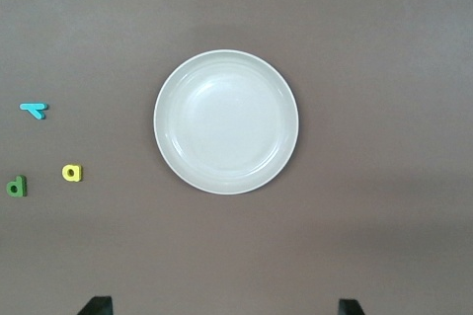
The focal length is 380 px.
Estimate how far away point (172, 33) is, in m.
0.52
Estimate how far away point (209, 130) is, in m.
0.55
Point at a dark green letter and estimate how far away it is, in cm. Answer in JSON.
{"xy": [18, 186], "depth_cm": 56.3}
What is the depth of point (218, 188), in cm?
55.0
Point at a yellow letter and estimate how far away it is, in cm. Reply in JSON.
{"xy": [72, 174], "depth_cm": 56.7}
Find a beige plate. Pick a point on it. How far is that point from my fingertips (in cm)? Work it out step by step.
Where the fingertips would meet: at (229, 307), depth ~ 16.4 cm
Beige plate: at (226, 120), depth ~ 54.3 cm
Ahead = object depth - fingertip depth = 54.3 - 16.4 = 37.9 cm
Right of the fingertips ~ -2.9 cm
Down from the fingertips ~ -12.7 cm
Straight-line distance = sqrt(ahead**2 + right**2 + down**2) = sqrt(37.9**2 + (-2.9)**2 + (-12.7)**2) = 40.1 cm
